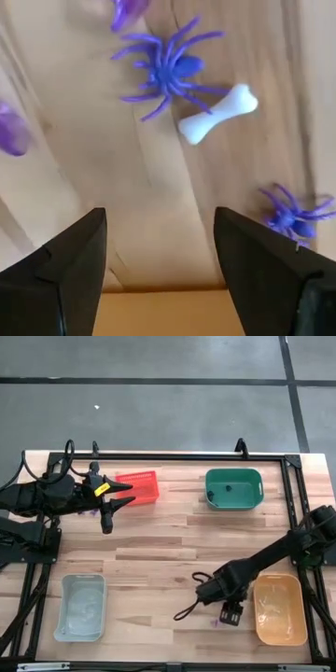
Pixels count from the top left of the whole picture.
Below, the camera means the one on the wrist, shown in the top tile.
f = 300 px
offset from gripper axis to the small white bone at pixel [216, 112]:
1.5 centimeters to the right; 3.8 centimeters up
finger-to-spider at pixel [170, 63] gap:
5.3 centimeters
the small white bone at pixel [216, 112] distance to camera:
9.7 centimeters
